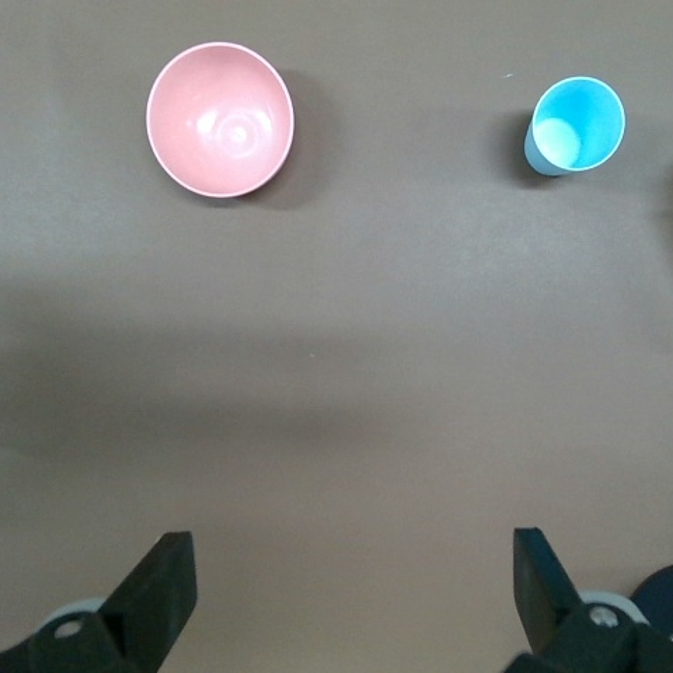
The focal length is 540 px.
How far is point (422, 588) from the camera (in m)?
0.588
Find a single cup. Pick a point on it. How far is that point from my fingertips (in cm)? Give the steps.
Where the fingertips would meet: at (356, 536), depth ~ 16.4 cm
Single cup: at (578, 125), depth ~ 51.4 cm
Forward = object depth - fingertip depth = 51.4 - 16.4 = 35.0 cm
Right of the fingertips ~ 18.9 cm
Down from the fingertips ~ -26.3 cm
Distance = sqrt(forward**2 + right**2 + down**2) = sqrt(35.0**2 + 18.9**2 + (-26.3)**2) = 47.7 cm
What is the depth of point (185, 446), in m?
0.579
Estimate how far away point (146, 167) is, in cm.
54.7
